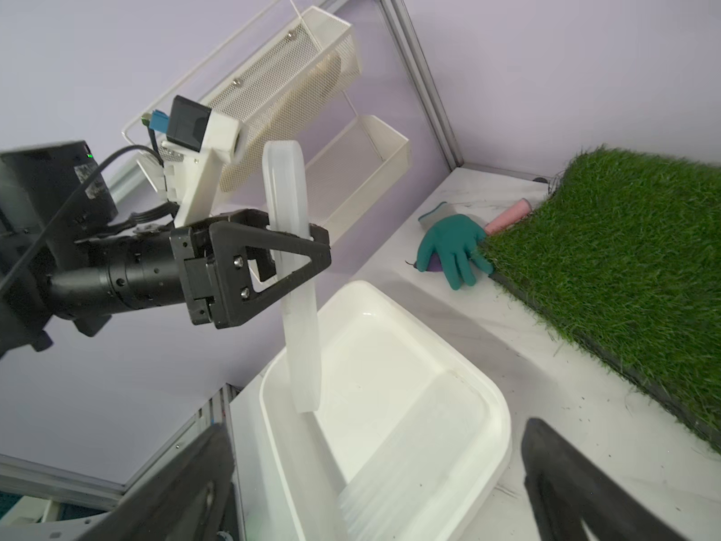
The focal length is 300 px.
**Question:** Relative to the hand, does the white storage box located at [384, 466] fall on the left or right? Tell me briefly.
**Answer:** Looks like right.

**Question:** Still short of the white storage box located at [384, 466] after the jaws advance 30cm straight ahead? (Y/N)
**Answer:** N

